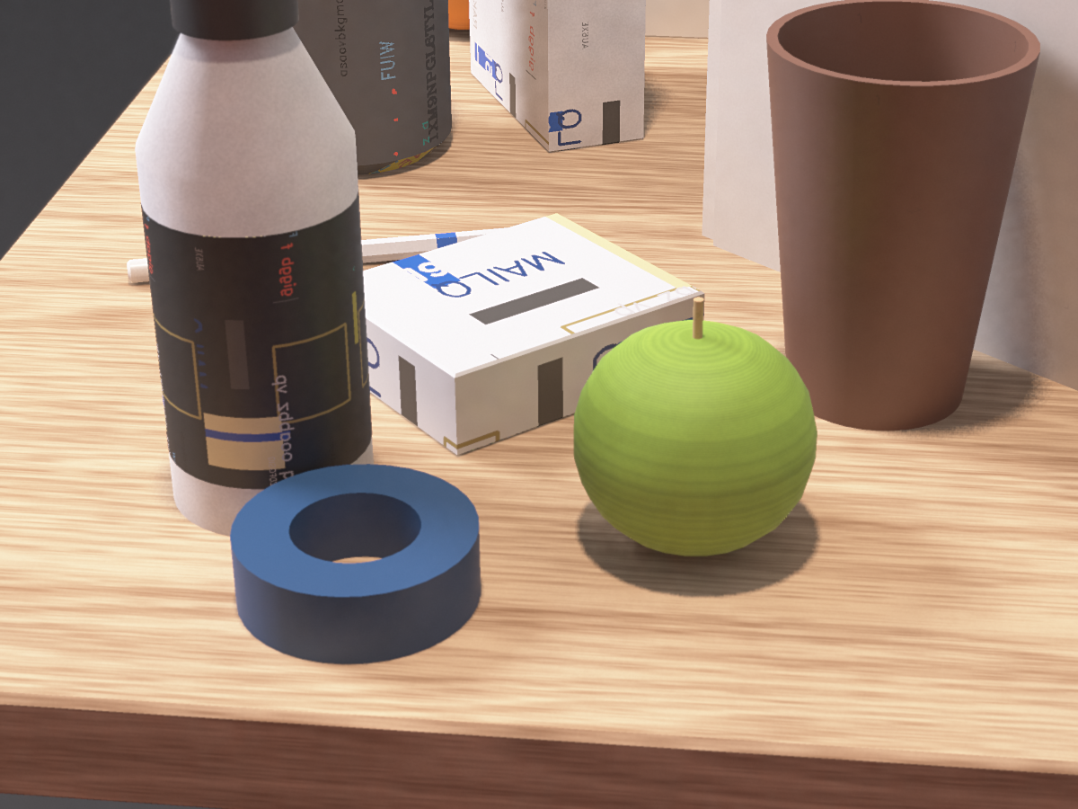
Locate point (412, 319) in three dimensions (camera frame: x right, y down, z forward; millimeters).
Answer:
(-36, -24, 577)

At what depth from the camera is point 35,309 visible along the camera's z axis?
643 mm

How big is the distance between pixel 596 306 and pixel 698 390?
0.342 ft

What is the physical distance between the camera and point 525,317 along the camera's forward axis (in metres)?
0.577

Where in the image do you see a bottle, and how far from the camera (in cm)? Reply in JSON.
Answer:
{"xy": [252, 260], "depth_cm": 48.6}

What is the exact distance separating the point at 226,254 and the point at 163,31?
3273mm

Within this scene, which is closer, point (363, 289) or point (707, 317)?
point (363, 289)

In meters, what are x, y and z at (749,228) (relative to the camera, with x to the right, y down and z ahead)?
(0.069, -0.057, 0.666)

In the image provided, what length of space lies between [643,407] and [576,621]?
2.13 inches

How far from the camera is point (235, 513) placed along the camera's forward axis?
0.521 metres

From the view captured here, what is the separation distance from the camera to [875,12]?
0.572m

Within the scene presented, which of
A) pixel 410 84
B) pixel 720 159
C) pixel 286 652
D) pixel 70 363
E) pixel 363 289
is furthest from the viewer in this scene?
pixel 410 84

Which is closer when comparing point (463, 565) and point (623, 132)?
point (463, 565)

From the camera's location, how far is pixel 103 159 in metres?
0.754

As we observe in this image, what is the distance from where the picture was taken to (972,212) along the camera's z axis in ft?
1.760

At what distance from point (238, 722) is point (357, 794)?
0.032 metres

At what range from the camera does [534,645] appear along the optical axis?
48.2cm

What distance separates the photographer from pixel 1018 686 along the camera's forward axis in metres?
0.466
